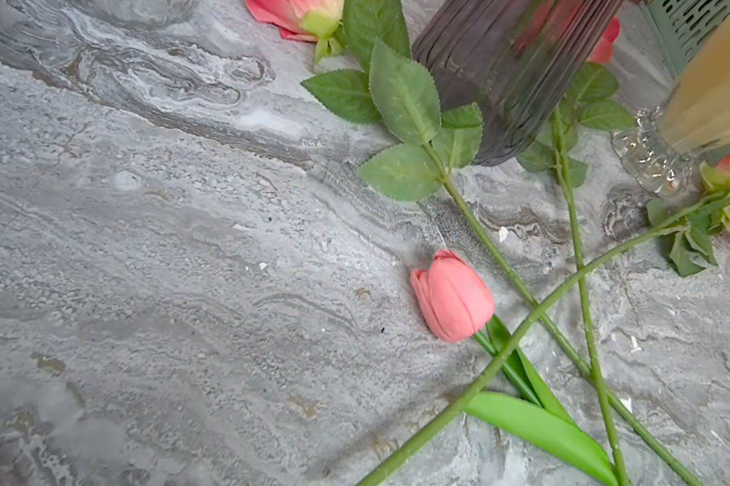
Measured point to point, the small pink tulip @ column 452, row 292 and the thin green stem @ column 584, row 292 are 12.1 centimetres apart.
From the image, the width of the small pink tulip @ column 452, row 292 is estimated at 3.4 centimetres.
The small pink tulip @ column 452, row 292 and the thin green stem @ column 584, row 292 differ in depth, and the closer of them is the small pink tulip.
